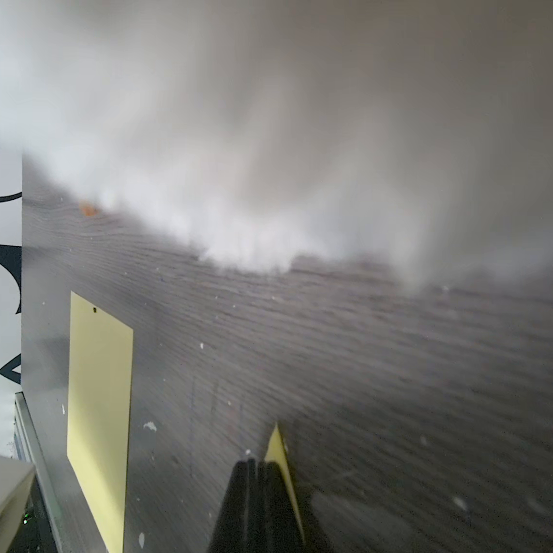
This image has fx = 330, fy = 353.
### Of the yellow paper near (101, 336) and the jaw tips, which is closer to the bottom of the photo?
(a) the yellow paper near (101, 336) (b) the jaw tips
(b)

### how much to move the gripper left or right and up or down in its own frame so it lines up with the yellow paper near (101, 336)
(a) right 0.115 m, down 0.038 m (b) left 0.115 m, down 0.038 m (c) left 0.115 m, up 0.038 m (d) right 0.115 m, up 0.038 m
(b)

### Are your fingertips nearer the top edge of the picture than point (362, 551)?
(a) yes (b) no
(a)

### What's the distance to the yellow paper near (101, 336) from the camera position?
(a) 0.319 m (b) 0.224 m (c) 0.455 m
(b)

